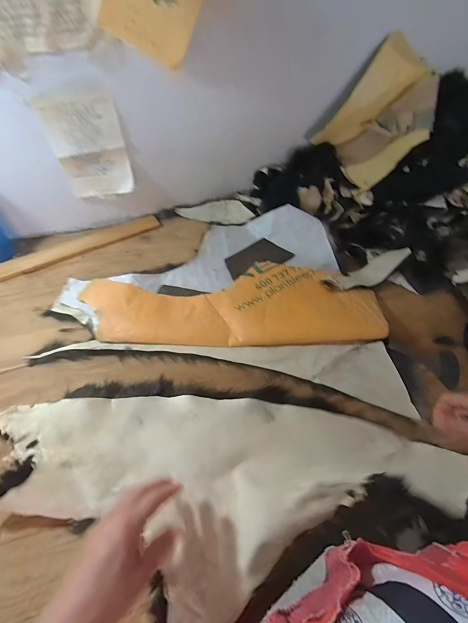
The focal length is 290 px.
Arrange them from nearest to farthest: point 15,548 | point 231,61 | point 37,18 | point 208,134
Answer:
point 15,548 < point 37,18 < point 231,61 < point 208,134

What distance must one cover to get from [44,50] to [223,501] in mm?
751

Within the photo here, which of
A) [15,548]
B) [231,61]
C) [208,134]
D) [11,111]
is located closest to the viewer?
[15,548]

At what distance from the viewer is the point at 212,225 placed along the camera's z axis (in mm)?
757

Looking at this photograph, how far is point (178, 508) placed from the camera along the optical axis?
41.3 centimetres

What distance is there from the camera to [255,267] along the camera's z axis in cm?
69.5

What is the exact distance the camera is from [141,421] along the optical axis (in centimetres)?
47.8

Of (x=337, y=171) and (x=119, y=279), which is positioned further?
(x=337, y=171)

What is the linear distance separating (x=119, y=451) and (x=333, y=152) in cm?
82.4

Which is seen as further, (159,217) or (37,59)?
(159,217)

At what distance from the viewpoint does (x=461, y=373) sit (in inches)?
22.54

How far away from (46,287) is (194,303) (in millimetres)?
326

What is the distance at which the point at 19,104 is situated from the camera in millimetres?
515

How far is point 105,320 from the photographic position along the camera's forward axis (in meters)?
0.561

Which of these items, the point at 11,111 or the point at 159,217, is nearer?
the point at 11,111

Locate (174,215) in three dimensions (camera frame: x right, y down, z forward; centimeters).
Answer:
(-16.4, -26.1, 80.5)

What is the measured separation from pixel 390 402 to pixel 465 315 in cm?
31.0

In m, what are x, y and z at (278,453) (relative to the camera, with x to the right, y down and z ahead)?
(0.071, 0.225, 0.468)

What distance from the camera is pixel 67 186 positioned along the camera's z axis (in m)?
0.646

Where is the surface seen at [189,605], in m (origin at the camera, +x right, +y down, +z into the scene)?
(-0.052, 0.347, 0.347)

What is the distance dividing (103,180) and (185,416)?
0.544 meters

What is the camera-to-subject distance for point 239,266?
70.6cm

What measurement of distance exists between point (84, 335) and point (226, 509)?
403 mm
